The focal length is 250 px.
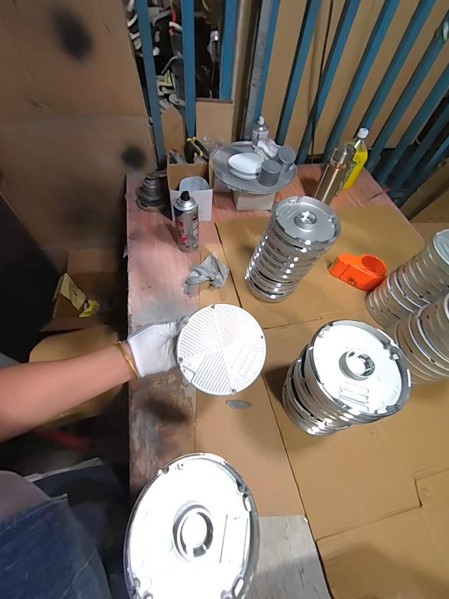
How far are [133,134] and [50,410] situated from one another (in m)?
0.836

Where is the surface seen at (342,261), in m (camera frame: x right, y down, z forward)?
(0.322, -0.103, 0.675)

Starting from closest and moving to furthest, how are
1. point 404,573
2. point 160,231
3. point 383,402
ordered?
point 383,402 → point 404,573 → point 160,231

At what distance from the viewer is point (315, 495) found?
45.4 cm

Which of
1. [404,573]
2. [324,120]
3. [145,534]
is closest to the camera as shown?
[145,534]

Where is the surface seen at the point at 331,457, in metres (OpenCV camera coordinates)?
(0.208, 0.307, 0.481)

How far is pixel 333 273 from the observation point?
709 mm

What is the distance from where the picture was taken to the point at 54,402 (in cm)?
32.6

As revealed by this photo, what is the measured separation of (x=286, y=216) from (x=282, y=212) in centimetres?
1.5

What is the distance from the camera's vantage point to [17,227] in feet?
3.051

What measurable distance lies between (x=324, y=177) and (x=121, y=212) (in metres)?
0.782

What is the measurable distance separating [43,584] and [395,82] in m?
1.331

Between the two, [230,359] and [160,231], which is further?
[160,231]

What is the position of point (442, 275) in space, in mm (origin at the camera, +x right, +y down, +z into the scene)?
(430, -47, 489)

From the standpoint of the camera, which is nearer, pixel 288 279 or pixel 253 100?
pixel 288 279

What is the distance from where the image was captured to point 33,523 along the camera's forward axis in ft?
0.593

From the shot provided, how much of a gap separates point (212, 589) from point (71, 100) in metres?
1.061

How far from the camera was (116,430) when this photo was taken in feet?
2.929

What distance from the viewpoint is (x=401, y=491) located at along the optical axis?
456mm

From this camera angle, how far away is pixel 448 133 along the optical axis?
99.0cm

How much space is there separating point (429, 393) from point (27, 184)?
1.331 metres

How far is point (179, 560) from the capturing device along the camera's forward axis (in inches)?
10.13
